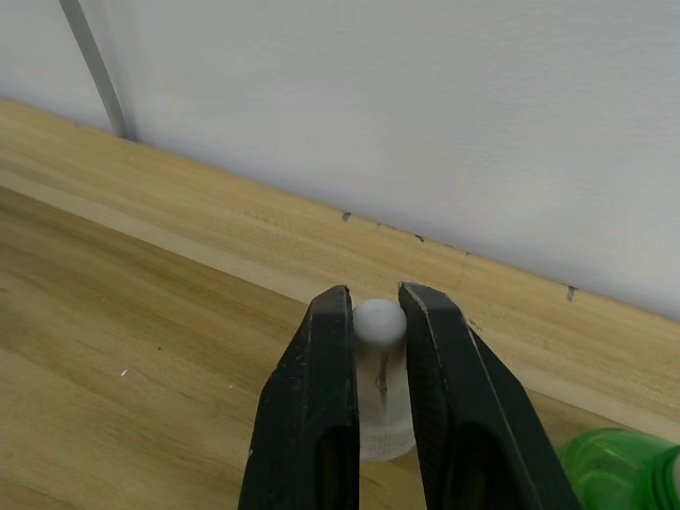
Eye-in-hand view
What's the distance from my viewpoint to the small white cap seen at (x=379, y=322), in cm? 8.5 centimeters
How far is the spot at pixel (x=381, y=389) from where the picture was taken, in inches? 3.7 inches
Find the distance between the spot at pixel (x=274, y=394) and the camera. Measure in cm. 6.6 centimeters
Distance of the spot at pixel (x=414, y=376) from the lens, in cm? 8.1 centimeters
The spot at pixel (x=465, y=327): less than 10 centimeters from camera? Yes
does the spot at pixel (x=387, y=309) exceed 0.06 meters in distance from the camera Yes
